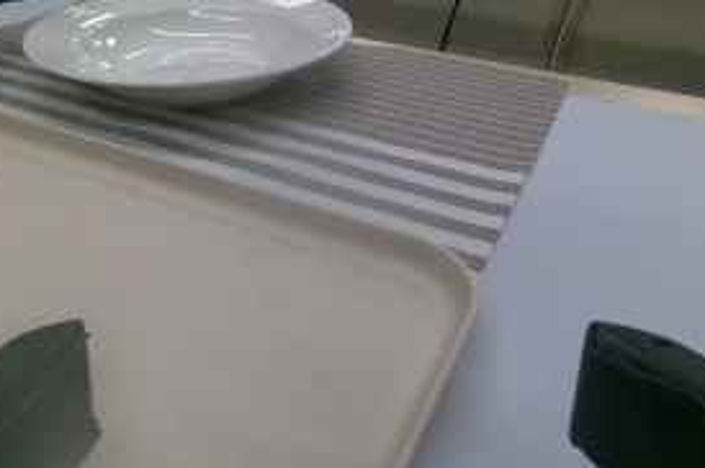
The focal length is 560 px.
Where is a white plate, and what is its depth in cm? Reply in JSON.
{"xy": [173, 52], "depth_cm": 40.7}
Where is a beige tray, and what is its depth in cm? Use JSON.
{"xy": [279, 317], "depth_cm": 20.5}
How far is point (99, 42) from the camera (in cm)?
39.1
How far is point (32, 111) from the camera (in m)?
0.343
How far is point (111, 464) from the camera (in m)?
0.161
